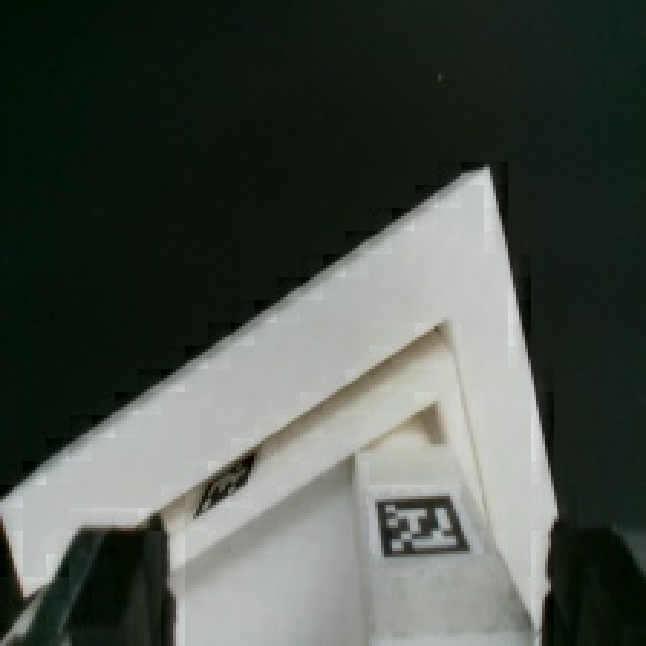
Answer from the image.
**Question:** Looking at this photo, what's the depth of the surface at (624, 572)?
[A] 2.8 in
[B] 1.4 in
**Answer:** [A] 2.8 in

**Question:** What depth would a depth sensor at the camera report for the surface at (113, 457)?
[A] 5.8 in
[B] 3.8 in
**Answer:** [A] 5.8 in

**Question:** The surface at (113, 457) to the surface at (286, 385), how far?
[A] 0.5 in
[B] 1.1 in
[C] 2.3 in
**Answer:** [C] 2.3 in

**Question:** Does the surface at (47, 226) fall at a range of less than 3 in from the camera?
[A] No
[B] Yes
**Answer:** [A] No

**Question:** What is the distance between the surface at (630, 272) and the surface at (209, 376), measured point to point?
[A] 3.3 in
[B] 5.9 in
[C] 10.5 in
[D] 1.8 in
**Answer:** [B] 5.9 in

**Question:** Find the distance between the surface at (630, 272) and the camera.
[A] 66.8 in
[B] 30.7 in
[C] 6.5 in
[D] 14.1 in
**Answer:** [C] 6.5 in

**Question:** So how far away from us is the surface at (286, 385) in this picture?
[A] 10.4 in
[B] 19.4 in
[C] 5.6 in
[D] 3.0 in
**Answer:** [C] 5.6 in

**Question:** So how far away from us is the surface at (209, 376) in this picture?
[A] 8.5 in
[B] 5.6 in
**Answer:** [B] 5.6 in

